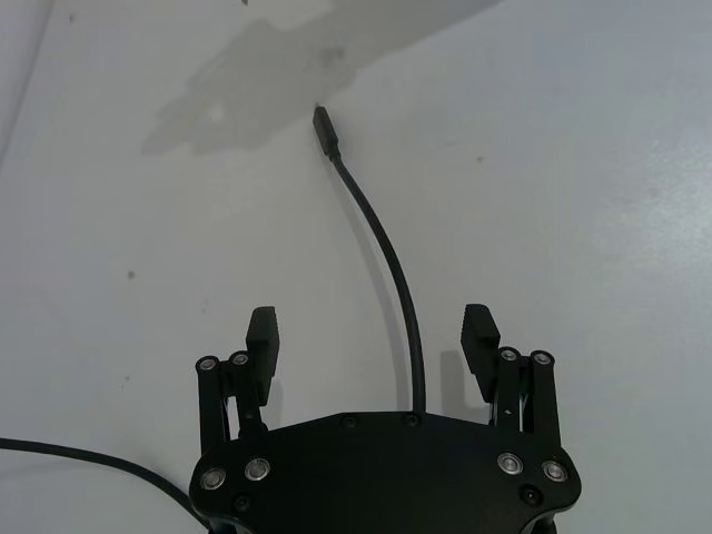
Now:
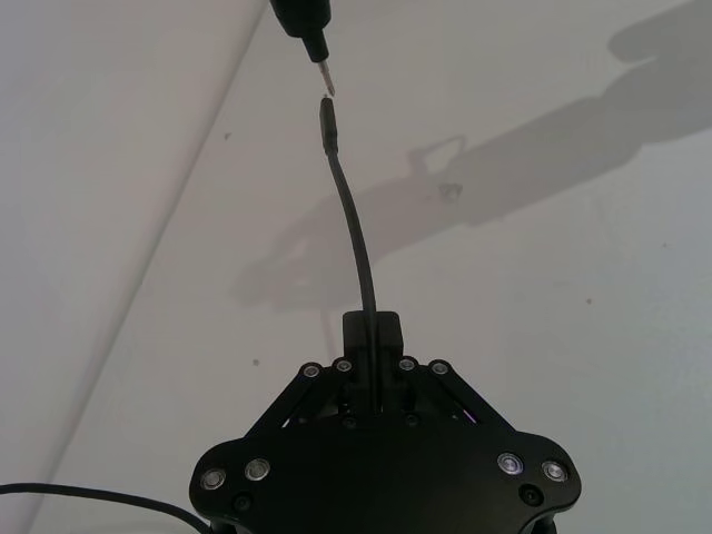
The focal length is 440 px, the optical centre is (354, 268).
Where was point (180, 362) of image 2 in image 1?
[39, 280]
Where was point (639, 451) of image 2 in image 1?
[524, 303]
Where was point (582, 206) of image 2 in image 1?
[473, 62]
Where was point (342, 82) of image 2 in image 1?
out of view
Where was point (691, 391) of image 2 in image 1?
[574, 239]
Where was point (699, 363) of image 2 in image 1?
[582, 211]
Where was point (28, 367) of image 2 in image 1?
out of view
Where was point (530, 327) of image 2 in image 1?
[418, 194]
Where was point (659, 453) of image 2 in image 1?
[542, 303]
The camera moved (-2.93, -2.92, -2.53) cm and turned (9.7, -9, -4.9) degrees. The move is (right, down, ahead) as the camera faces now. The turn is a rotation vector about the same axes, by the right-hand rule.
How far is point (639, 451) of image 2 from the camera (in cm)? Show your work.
In image 1: (524, 303)
Lens distortion: small
Without the rotation = (524, 303) rotated by (-9.7, 9, 4.9) degrees = (609, 405)
Parallax in y = 405 - 451 = -46 px
Pixels from centre = 405 - 268 = 137 px
Depth = (focal length × move down - pixels from centre × move ahead) / parallax = (440 × (-2.92) - 137 × (-2.53)) / (-46) = (-1284.8 - (-346.61)) / (-46) = -938.19 / (-46) = 20.4 cm
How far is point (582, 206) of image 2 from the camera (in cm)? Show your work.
In image 1: (473, 62)
Lens distortion: small
Without the rotation = (473, 62) rotated by (-9.7, 9, 4.9) degrees = (556, 151)
Parallax in y = 151 - 206 = -55 px
Pixels from centre = 151 - 268 = -117 px
Depth = (focal length × move down - pixels from centre × move ahead) / parallax = (440 × (-2.92) - (-117) × (-2.53)) / (-55) = (-1284.8 - 296.01) / (-55) = -1580.81 / (-55) = 28.7 cm
